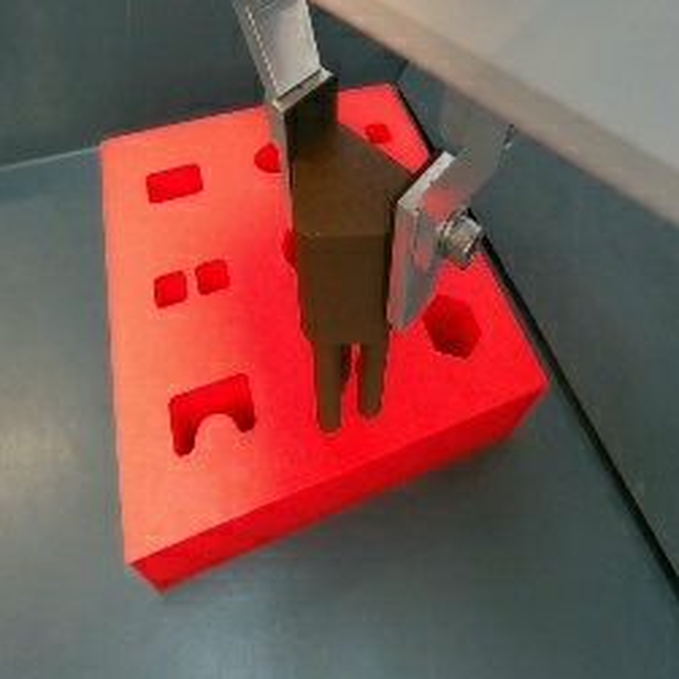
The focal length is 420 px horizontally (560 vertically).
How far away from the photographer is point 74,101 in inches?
13.62

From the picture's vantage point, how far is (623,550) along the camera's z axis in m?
0.26

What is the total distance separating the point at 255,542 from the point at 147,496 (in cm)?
6.3

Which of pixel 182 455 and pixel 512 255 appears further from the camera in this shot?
pixel 512 255

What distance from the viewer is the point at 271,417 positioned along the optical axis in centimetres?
21.8

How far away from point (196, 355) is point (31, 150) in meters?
0.25

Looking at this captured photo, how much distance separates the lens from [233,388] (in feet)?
0.77

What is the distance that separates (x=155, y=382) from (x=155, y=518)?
0.05 m

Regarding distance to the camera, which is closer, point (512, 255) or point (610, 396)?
point (610, 396)

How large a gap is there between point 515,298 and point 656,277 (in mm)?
90

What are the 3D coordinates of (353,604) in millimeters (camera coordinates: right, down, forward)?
(7, 109, 230)

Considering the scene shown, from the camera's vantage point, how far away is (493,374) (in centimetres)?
24.1

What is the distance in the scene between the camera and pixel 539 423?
287 mm

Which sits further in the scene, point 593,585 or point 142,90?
point 142,90

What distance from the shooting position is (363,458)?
0.21 metres

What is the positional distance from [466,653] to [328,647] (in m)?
0.07

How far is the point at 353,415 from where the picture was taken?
22.3 cm

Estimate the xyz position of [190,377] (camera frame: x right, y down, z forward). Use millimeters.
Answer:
(-79, 15, 224)

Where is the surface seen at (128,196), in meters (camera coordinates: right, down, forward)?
(-0.140, -0.071, 0.277)

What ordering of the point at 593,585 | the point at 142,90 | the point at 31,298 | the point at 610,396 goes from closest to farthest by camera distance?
the point at 593,585
the point at 610,396
the point at 31,298
the point at 142,90

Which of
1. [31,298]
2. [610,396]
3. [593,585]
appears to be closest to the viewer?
[593,585]

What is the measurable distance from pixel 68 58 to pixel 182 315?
0.22 m

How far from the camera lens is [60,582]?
0.22 metres
